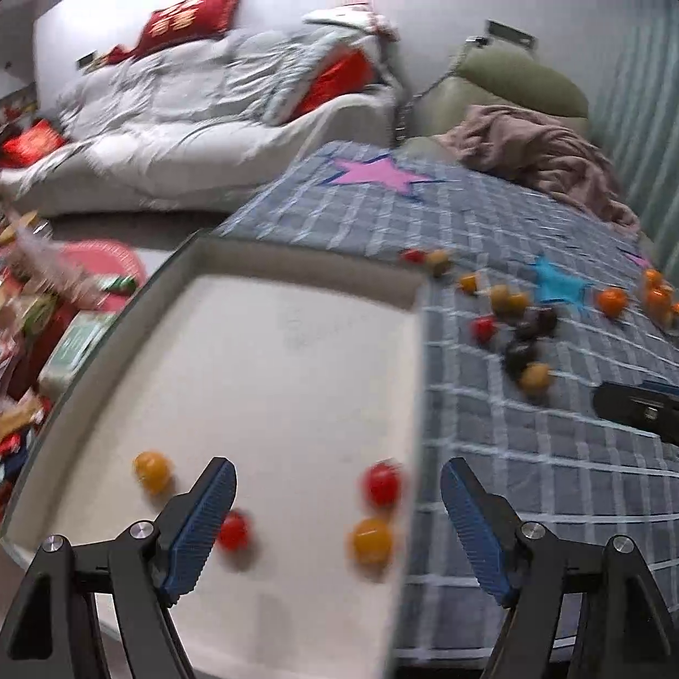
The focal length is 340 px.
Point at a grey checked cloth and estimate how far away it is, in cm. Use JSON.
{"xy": [594, 478], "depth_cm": 19.0}
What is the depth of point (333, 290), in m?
0.277
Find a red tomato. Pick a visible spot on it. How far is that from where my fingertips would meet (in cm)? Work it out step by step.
Where the fingertips would meet: pixel (337, 461), depth ≈ 13.1 cm
Red tomato: pixel (381, 483), depth ≈ 16.5 cm
Ahead = object depth - fingertip depth = 16.5 - 13.1 = 3.4 cm
Right of the fingertips ≈ 2.2 cm
Down from the fingertips ≈ 2.2 cm
Distance = √(ahead² + right² + down²) = √(3.4² + 2.2² + 2.2²) = 4.6 cm
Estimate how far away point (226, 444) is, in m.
0.187
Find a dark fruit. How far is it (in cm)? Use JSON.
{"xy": [520, 353], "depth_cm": 23.2}
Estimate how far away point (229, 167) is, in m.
0.966
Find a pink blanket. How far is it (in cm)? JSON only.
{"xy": [524, 146], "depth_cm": 73.7}
